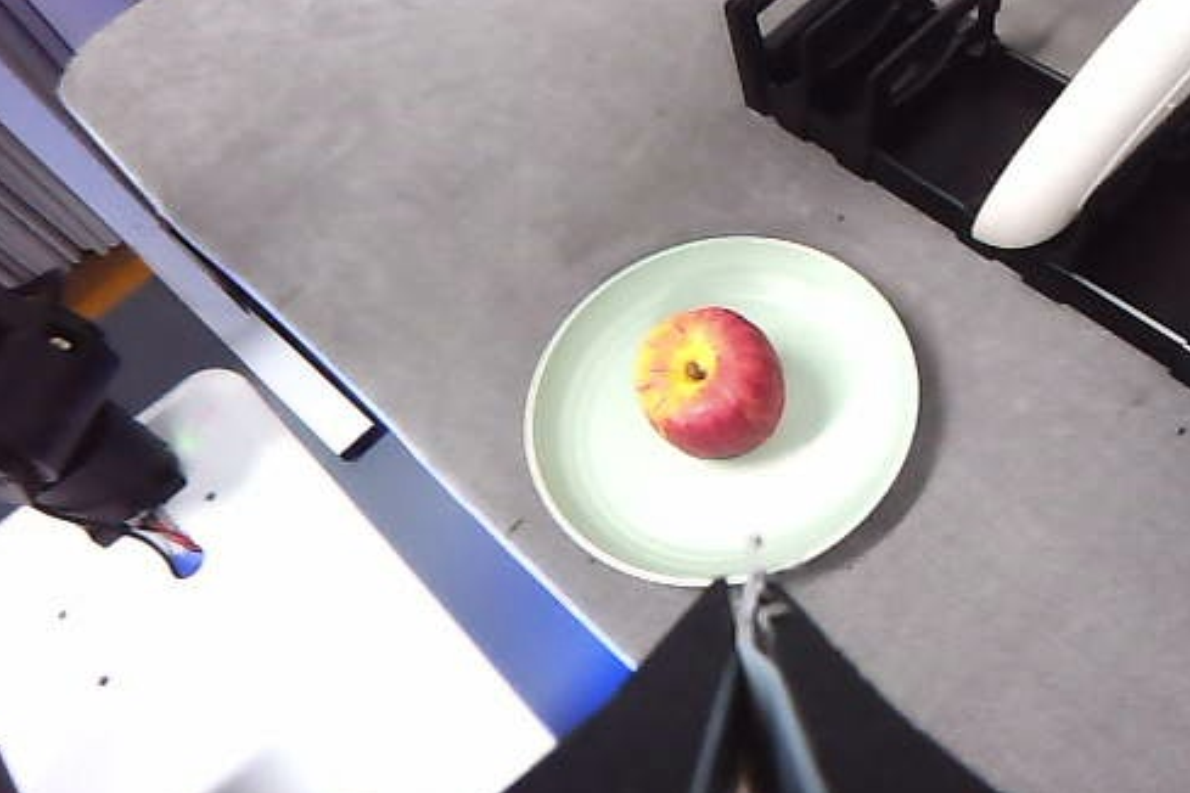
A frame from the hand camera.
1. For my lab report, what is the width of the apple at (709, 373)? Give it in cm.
About 6.8 cm, judging by the image.
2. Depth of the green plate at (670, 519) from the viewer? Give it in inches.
Around 21.1 in.
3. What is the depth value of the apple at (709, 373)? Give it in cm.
I'd estimate 50.3 cm.
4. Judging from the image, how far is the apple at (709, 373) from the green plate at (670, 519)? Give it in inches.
That's roughly 3.2 in.
